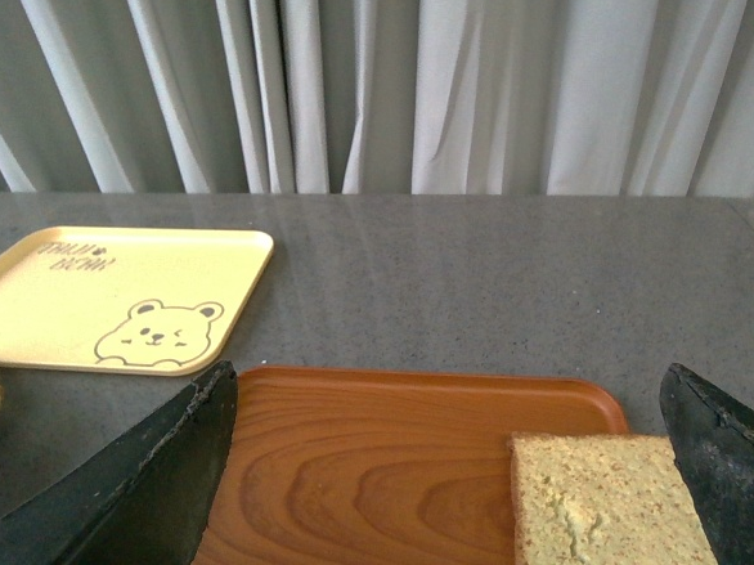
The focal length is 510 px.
I need to move sideways to line up with the wood-grain tray near <369, 463>, and the move is 3 cm left.
The fingertips would come level with the wood-grain tray near <369, 463> after a forward move of 16 cm.
The TCP, moving up or down in the tool frame to center on the wood-grain tray near <369, 463>, needs to go 23 cm down.
